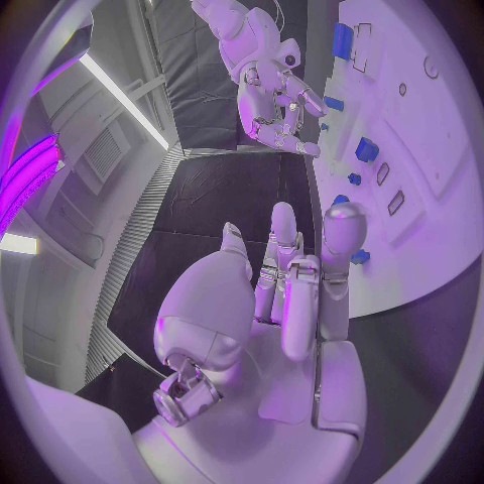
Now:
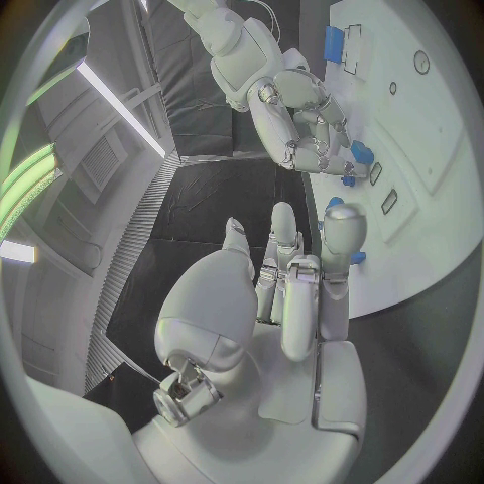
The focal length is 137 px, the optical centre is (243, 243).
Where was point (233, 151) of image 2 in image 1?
[237, 145]
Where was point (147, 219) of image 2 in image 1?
[150, 211]
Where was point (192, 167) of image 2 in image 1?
[195, 160]
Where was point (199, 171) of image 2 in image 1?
[202, 164]
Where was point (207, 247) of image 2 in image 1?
[209, 241]
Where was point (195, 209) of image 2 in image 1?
[197, 202]
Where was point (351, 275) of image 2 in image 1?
[352, 275]
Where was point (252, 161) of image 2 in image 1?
[256, 156]
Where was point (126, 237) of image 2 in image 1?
[129, 229]
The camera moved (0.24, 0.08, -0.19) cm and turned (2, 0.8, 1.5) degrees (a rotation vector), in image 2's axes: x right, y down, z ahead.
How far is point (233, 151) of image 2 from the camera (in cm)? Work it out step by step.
In image 1: (237, 145)
Lens distortion: too large to triangulate
Depth by eye ≈ 126.5 cm
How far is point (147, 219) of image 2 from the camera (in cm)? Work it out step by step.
In image 1: (150, 211)
Lens distortion: too large to triangulate
Depth by eye ≈ 116.1 cm
